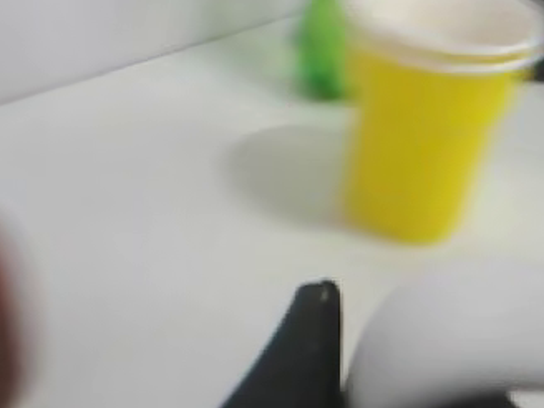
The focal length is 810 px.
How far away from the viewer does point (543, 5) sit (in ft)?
1.30

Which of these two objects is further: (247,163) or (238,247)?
(247,163)

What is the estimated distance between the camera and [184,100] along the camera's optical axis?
0.37 meters

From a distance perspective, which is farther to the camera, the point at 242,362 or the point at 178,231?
the point at 178,231

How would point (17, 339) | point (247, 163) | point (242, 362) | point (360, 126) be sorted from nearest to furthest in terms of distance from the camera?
1. point (17, 339)
2. point (242, 362)
3. point (360, 126)
4. point (247, 163)

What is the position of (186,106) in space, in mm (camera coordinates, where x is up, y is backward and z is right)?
(43, -367, -38)

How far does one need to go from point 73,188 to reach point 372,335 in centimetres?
23.8

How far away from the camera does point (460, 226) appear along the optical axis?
310 mm

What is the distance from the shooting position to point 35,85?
36.7cm

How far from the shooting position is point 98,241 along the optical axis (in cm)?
28.8

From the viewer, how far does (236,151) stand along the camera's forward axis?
1.115 feet

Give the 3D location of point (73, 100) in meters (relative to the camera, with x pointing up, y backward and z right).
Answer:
(0.046, -0.363, -0.086)

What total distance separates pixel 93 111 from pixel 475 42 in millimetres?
165

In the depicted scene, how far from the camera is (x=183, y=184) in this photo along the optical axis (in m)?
0.32

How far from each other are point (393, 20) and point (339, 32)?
2.14 inches

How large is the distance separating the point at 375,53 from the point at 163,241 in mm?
99

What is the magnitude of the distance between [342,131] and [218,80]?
0.07 meters

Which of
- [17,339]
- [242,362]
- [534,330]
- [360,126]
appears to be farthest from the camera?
[360,126]

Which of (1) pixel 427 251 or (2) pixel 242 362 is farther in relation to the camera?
(1) pixel 427 251

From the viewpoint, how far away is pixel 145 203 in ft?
1.01

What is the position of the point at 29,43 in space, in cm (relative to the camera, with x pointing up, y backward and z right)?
(6.8, -35.4, -10.3)

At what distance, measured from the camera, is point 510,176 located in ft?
1.12
